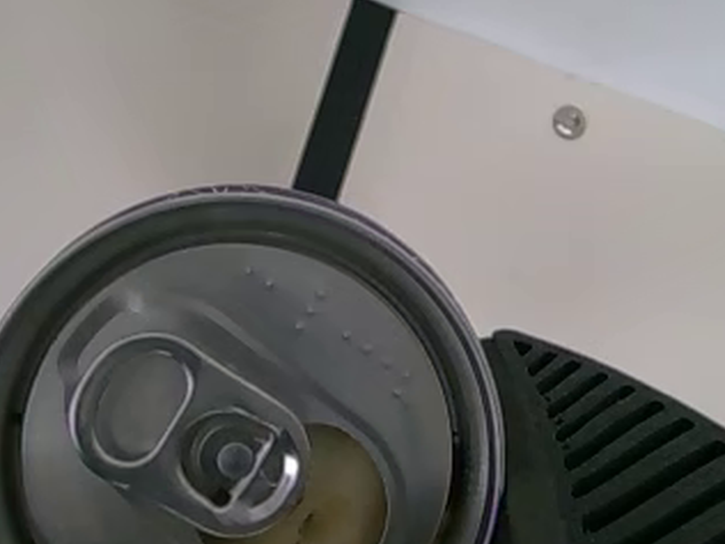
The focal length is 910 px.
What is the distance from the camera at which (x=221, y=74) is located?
13.65 inches

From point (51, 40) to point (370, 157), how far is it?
0.129 metres

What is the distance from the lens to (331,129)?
1.152 feet

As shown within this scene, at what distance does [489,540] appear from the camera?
9.1 centimetres

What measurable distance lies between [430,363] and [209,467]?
2.5cm

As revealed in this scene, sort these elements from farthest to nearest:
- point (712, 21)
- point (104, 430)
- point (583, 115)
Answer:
1. point (583, 115)
2. point (712, 21)
3. point (104, 430)

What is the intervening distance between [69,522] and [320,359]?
3.1 cm

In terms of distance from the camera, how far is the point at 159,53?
1.128 ft

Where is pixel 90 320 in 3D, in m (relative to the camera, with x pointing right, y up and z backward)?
(-0.029, -0.005, -0.093)

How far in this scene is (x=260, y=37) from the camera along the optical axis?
351 millimetres

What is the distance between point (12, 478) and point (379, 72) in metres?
0.289

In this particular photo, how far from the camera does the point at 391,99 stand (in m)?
0.357

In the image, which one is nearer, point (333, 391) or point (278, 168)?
point (333, 391)

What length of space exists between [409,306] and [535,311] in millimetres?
267

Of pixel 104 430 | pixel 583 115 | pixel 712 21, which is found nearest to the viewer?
pixel 104 430

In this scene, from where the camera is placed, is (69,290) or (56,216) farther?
(56,216)

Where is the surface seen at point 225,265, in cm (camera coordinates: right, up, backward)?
(-1.5, 0.1, -9.6)

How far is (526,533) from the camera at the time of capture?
83mm

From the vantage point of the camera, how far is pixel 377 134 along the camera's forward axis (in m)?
0.354

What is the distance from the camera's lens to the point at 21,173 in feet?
1.079

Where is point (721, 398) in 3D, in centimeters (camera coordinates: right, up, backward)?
(14.2, -5.0, -36.4)

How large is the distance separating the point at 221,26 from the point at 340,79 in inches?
1.98

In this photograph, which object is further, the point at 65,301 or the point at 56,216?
the point at 56,216
